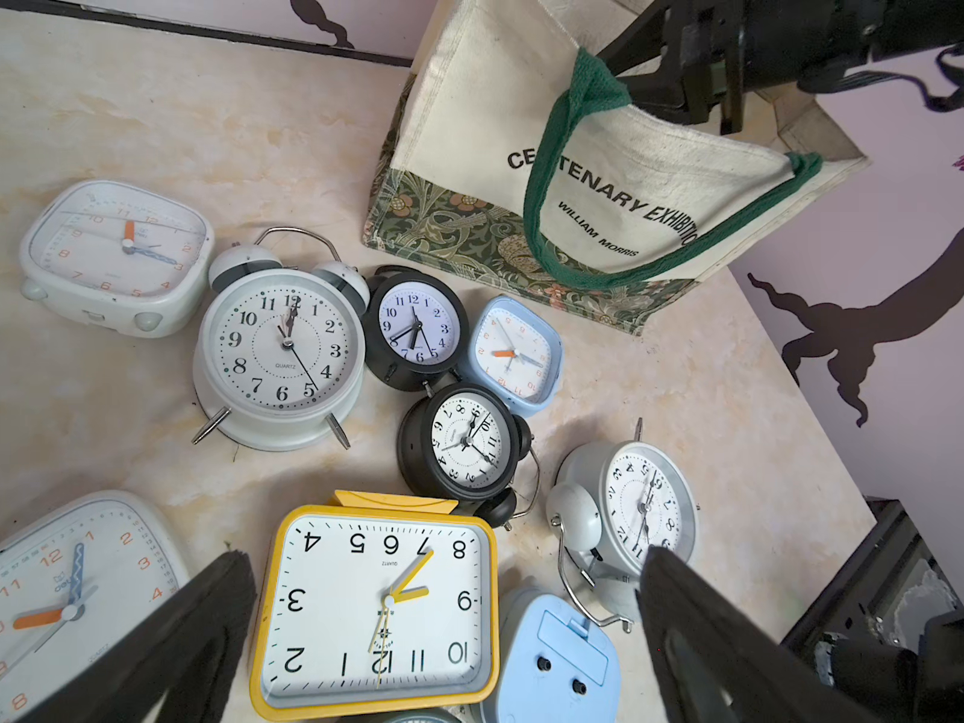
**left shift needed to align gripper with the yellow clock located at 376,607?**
Yes

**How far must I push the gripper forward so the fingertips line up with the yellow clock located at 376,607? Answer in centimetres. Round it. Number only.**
9

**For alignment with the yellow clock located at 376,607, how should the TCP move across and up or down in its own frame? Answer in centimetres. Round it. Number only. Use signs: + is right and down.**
[-4, 16]

